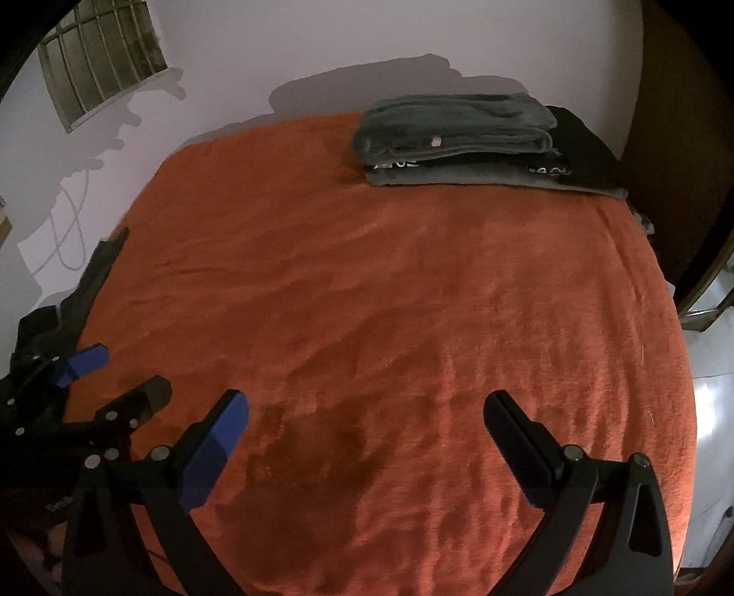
Based on this photo, what's the distance between point (253, 412) and point (367, 227) (mm)? No need to be exact. Write numbers in words.
Three hundred six millimetres.

Of the two, point (385, 444) and point (566, 143), which one is farther back?
Point (566, 143).

How far does the camera sit from point (367, 227) (mm)? No need to be exact. Write numbers in words.
Four hundred twenty-one millimetres.

How far back from the lens is point (253, 412) (mm)? No need to be exact. Write numbers in words.
Two hundred ninety-seven millimetres.

How far away does point (174, 407) sit from the point where this was shot (mm)? No need to be exact. Write numbers in words.
Three hundred ten millimetres.

For this image, is point (536, 405) less than 400 millimetres away from the camera?
Yes.

Work out how far point (315, 501) is from the camera's viewpoint. Measure in mm. No need to be exact. Write numbers in words.
Two hundred thirty-three millimetres.

